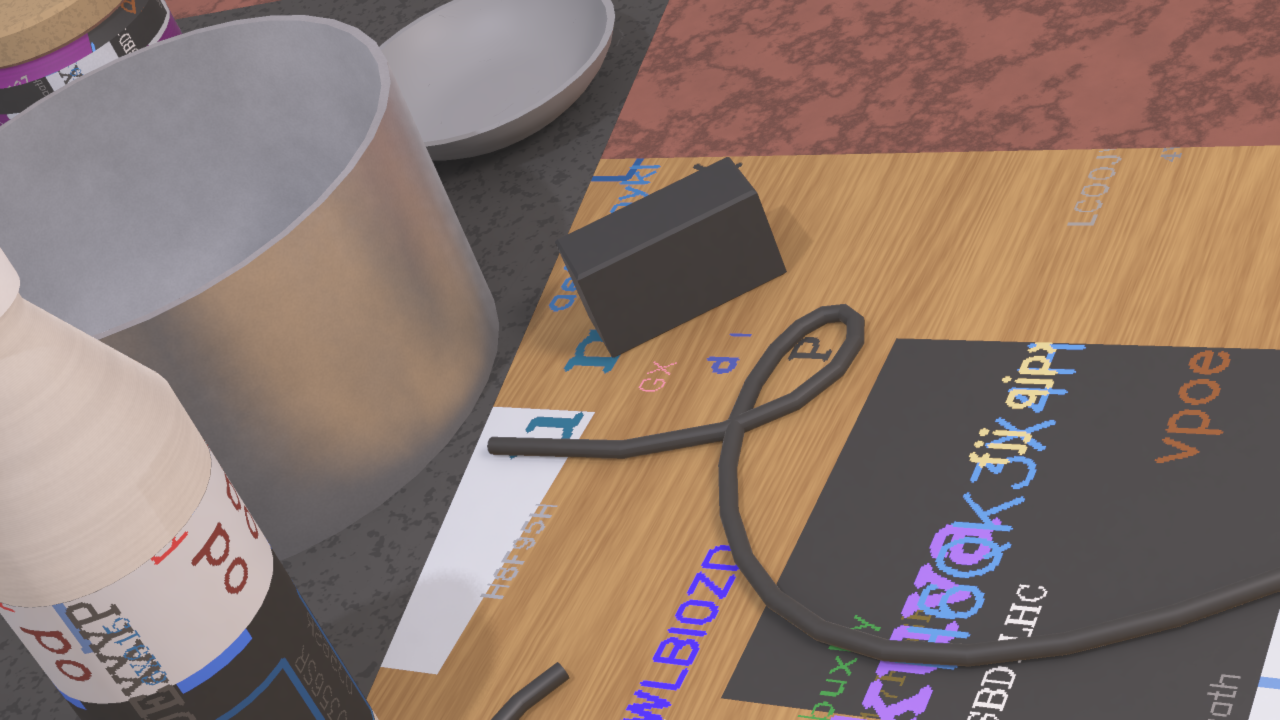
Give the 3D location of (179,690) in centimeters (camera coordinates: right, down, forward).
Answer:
(-10.5, 7.5, 48.0)

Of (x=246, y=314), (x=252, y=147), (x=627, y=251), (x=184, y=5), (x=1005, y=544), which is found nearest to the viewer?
(x=1005, y=544)

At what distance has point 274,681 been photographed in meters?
0.49

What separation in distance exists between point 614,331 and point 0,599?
22.9cm

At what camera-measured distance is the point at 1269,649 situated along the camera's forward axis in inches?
18.91

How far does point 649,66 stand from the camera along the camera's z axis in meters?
2.35

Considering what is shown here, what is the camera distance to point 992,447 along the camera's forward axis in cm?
56.2

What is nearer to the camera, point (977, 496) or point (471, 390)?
point (977, 496)

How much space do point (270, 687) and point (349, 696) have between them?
3.4 cm

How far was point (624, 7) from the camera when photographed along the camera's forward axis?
819 mm

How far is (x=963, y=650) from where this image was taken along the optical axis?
0.50m

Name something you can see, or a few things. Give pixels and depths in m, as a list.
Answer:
- bowl [496,68]: 0.808 m

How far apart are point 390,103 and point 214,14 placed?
1.159 ft

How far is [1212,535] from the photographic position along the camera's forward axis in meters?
0.51

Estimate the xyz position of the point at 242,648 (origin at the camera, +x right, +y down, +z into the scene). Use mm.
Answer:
(-92, 67, 486)

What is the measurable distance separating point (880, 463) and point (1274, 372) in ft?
0.35

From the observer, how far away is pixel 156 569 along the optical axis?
464 millimetres

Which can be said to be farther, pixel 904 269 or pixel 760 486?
pixel 904 269
